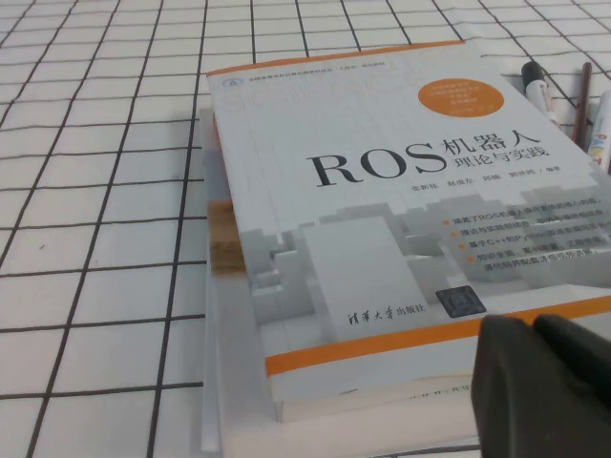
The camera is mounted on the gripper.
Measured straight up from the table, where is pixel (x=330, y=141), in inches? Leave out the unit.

1.9

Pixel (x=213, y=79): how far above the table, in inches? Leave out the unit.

1.7

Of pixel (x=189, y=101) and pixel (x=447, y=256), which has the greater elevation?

pixel (x=447, y=256)

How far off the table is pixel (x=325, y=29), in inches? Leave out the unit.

0.0

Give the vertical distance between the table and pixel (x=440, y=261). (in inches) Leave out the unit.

2.0

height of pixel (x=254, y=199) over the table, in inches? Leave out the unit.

1.9

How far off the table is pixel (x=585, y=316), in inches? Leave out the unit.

2.0

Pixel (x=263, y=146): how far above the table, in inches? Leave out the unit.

1.8

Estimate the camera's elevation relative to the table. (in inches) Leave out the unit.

8.8

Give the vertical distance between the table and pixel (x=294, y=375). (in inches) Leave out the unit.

1.9

